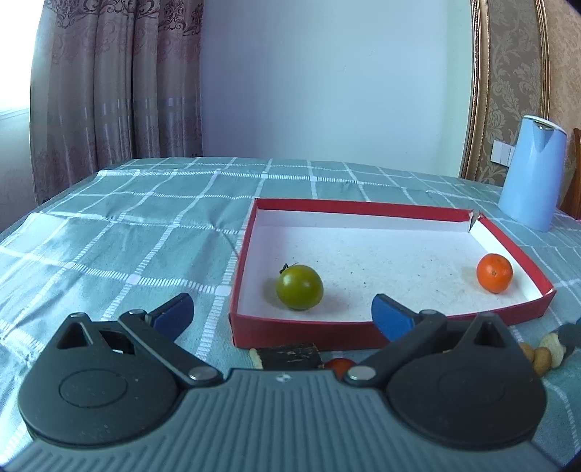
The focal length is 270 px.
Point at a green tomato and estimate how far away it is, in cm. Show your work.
Pixel: (299, 287)
Edges: (276, 287), (323, 287)
Apparent size = 323 − 276 = 47 px
Actual size ≈ 3.5 cm
Distance = focal length × actual size / apparent size = 270 × 3.5 / 47 = 20.1 cm
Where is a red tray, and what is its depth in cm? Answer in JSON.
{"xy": [357, 334], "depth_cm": 15.9}
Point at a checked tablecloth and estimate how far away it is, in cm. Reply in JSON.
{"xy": [146, 232], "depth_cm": 29.8}
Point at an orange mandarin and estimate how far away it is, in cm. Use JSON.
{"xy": [494, 272], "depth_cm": 21.0}
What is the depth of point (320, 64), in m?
0.99
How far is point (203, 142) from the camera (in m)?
1.30
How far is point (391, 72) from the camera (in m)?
0.92
